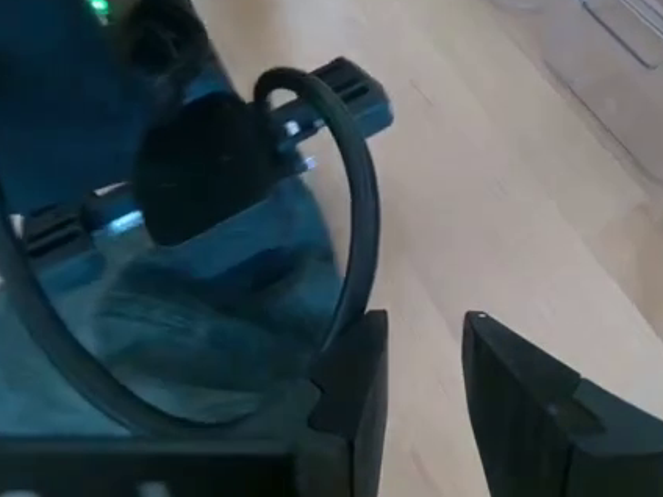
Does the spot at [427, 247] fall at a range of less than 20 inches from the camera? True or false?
true
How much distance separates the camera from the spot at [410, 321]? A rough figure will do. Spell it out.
eleven inches
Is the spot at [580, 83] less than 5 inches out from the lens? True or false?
false
